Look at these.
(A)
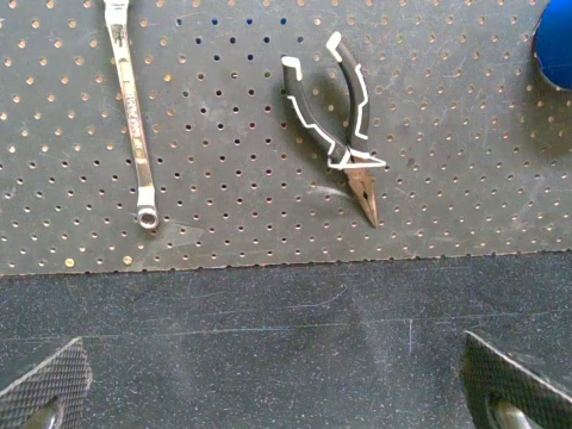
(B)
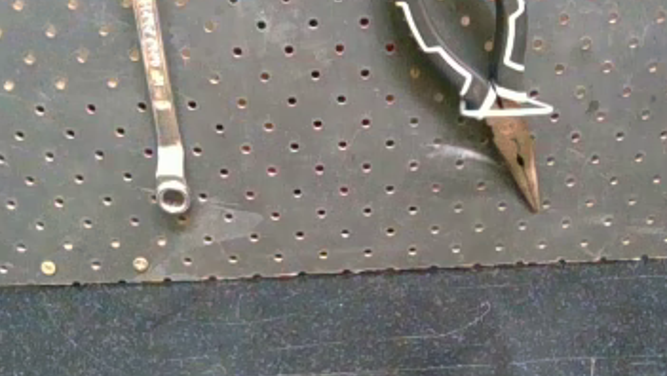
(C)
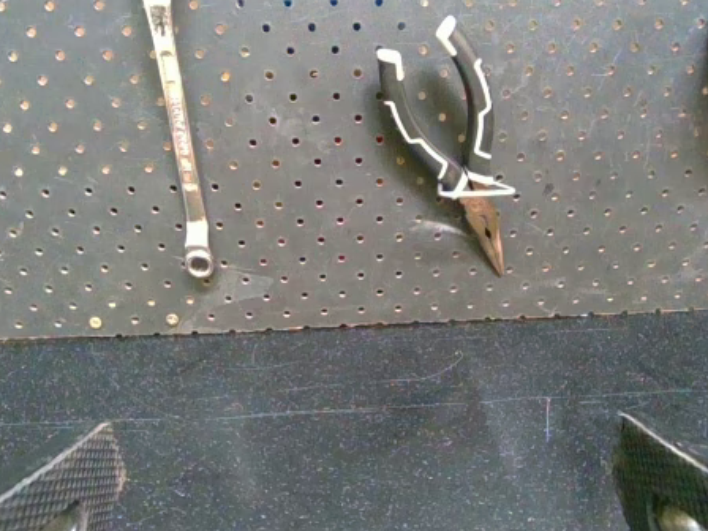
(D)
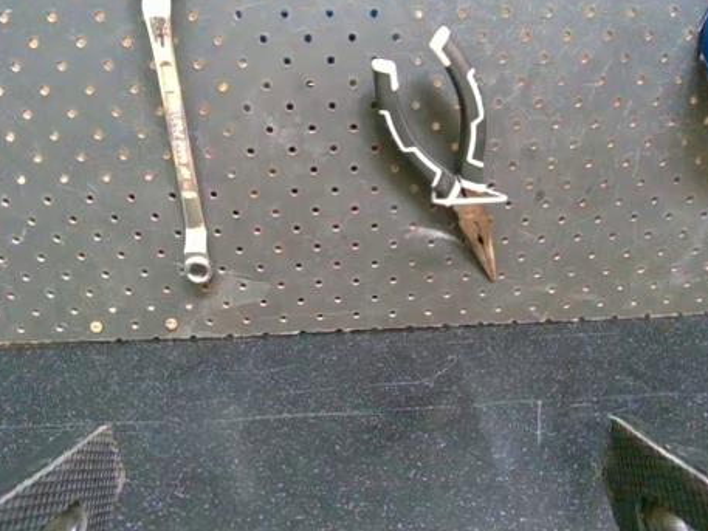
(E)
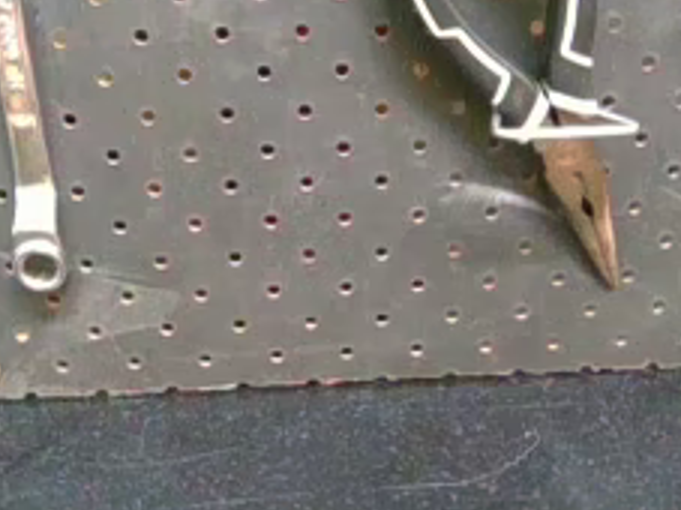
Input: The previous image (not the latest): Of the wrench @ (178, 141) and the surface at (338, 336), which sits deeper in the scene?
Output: The farther one is the surface at (338, 336).
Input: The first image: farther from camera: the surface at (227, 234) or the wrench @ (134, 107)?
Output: The farther one is the surface at (227, 234).
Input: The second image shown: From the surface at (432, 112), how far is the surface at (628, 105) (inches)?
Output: 4.3 inches
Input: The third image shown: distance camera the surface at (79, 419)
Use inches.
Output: 11.4 inches or so.
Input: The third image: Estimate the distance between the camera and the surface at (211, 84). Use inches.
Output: It's 11.6 inches away.
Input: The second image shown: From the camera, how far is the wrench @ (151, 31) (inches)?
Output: Around 11.9 inches.
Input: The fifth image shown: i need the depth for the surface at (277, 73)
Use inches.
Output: Around 12.6 inches.
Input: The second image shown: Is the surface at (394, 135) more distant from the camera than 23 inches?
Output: No.
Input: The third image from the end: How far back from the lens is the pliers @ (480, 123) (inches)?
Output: Estimated at 11.6 inches.
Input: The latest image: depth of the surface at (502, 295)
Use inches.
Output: Approximately 14.0 inches.
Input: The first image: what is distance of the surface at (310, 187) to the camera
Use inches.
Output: Depth: 13.4 inches.
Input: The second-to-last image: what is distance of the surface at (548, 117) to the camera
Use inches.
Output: Close to 12.5 inches.
